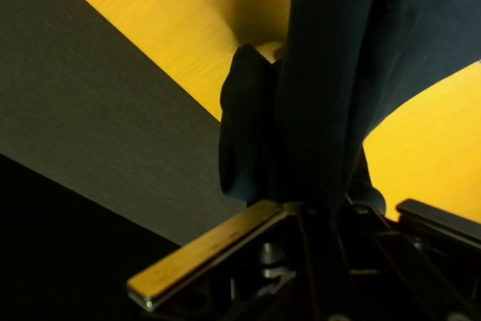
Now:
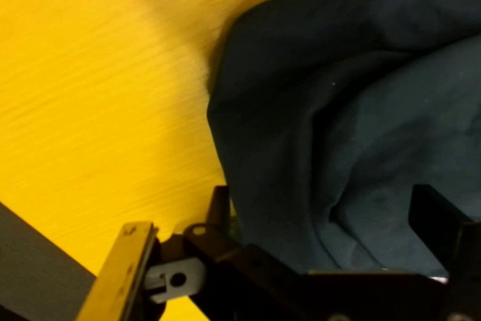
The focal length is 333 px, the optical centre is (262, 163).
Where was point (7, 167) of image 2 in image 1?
[143, 12]
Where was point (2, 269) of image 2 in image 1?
[125, 190]
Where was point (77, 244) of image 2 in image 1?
[198, 83]
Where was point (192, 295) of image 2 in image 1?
on the gripper
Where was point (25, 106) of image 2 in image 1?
out of view
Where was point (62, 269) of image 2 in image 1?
[170, 186]
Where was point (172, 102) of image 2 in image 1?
out of view
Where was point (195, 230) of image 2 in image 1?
on the gripper
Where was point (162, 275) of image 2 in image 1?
on the gripper
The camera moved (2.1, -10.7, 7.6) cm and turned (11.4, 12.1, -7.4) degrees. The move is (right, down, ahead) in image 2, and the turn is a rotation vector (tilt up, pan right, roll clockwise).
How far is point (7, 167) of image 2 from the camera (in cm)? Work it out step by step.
In image 1: (143, 12)
Lens distortion: small
Without the rotation = (143, 12) rotated by (-11.4, -12.1, 7.4) degrees = (86, 58)
Shift in y = 58 - 167 = -109 px
Pixels from centre = 58 - 163 = -105 px
Depth = (focal length * move down - pixels from centre * move ahead) / shift = (333 * (-10.7) - (-105) * 7.6) / (-109) = (-3563.1 - (-798)) / (-109) = -2765.1 / (-109) = 25.4 cm
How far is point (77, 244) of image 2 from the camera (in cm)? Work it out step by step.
In image 1: (198, 83)
Lens distortion: small
Without the rotation = (198, 83) rotated by (-11.4, -12.1, 7.4) degrees = (131, 136)
Shift in y = 136 - 244 = -108 px
Pixels from centre = 136 - 163 = -27 px
Depth = (focal length * move down - pixels from centre * move ahead) / shift = (333 * (-10.7) - (-27) * 7.6) / (-108) = (-3563.1 - (-205.2)) / (-108) = -3357.9 / (-108) = 31.1 cm
